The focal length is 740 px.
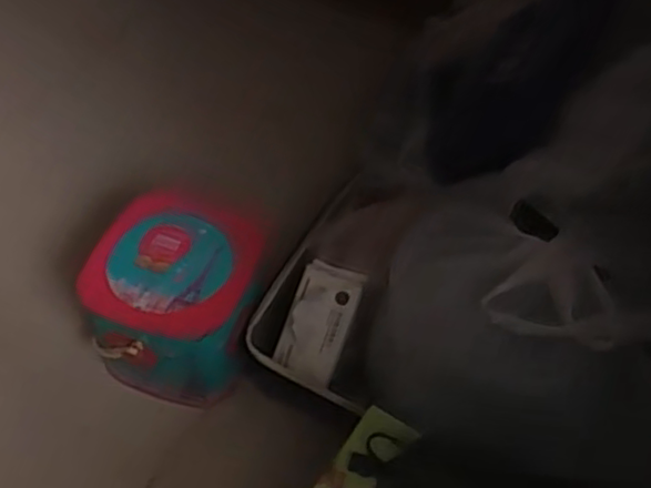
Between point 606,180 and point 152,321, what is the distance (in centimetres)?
67.0

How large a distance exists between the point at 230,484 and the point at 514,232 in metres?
0.56

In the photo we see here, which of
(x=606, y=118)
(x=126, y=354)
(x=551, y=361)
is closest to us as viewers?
(x=551, y=361)

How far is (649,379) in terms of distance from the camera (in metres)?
0.89

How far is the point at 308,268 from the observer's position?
1.18m

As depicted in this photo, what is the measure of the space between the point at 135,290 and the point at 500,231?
0.54 m

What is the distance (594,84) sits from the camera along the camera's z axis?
3.449 ft

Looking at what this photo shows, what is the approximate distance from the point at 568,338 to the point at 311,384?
0.41m

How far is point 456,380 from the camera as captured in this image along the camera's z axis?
1.01 meters

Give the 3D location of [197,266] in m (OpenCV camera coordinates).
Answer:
(-0.194, 0.035, 1.121)

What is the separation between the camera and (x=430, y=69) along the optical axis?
141.0 cm

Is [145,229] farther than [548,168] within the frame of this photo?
Yes

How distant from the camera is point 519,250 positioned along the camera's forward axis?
0.94 metres

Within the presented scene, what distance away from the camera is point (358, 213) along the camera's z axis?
1269 millimetres

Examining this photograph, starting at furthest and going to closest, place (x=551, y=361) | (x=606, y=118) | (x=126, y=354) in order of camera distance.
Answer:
(x=126, y=354)
(x=606, y=118)
(x=551, y=361)

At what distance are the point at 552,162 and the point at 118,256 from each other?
670 millimetres

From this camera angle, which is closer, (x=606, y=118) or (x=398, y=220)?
(x=606, y=118)

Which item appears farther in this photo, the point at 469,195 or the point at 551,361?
the point at 469,195

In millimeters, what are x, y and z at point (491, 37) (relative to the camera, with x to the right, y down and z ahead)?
(297, -370, 1317)

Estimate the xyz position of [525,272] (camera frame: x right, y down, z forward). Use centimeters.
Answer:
(24.2, 3.4, 89.4)

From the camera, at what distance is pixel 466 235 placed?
3.323 ft

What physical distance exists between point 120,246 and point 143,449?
0.35 m

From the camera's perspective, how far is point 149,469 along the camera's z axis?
1205 millimetres
